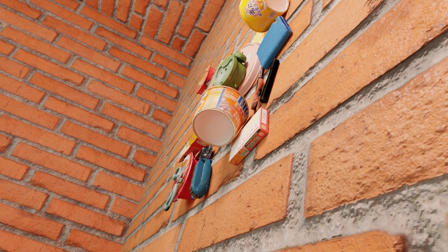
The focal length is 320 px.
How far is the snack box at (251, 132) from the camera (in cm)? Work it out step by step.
Opposite edges: (269, 114), (228, 160)
Actual size parallel to the image plane ≈ 15.6 cm
Size in pixels = √((269 − 228)² + (160 − 114)²) = 62 px
Depth = focal length × actual size / size in pixels = 320 × 15.6 / 62 = 80.5 cm
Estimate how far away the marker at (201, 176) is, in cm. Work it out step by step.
Opposite edges: (206, 158), (197, 198)
Actual size parallel to the image plane ≈ 14.0 cm
Size in pixels = √((206 − 197)² + (198 − 158)²) = 41 px
Depth = focal length × actual size / size in pixels = 320 × 14.0 / 41 = 109.3 cm
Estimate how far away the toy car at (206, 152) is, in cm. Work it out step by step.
Opposite edges: (200, 152), (212, 152)
Actual size parallel to the image plane ≈ 4.3 cm
Size in pixels = 212 − 200 = 12 px
Depth = focal length × actual size / size in pixels = 320 × 4.3 / 12 = 114.7 cm
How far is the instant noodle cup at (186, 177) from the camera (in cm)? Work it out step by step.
Opposite edges: (192, 153), (181, 199)
Actual size parallel to the image plane ≈ 17.1 cm
Size in pixels = √((192 − 181)² + (199 − 153)²) = 47 px
Depth = focal length × actual size / size in pixels = 320 × 17.1 / 47 = 116.4 cm
